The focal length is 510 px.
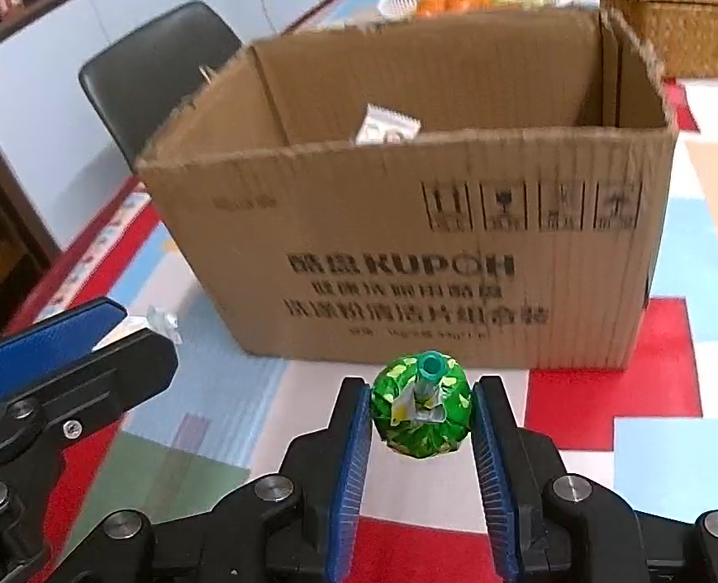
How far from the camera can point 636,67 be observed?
0.193 m

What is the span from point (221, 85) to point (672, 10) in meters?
0.446

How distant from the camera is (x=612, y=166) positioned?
15.5 cm

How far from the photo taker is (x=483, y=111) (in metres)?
0.304

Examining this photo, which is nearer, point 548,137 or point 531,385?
point 548,137

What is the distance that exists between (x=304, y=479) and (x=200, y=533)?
0.021m

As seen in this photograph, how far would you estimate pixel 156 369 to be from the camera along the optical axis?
0.131 metres

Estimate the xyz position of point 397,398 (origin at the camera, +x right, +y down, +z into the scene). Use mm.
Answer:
(8, 24, 110)

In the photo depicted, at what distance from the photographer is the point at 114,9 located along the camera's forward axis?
100.4 centimetres

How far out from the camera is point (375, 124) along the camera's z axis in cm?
32.2

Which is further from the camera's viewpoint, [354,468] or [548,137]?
[548,137]

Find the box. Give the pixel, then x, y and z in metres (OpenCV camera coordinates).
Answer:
(414, 224), at (0.022, -0.027, 0.201)

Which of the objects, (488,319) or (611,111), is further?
(611,111)

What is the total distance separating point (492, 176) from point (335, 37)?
178 millimetres

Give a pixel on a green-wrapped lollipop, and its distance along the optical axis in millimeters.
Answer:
(420, 407), 108 millimeters

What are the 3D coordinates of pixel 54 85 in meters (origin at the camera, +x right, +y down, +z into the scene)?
(-0.680, -0.427, 0.904)

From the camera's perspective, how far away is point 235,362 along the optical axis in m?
0.328

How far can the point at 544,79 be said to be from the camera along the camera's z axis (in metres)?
0.276

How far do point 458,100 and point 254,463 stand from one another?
25.2 cm
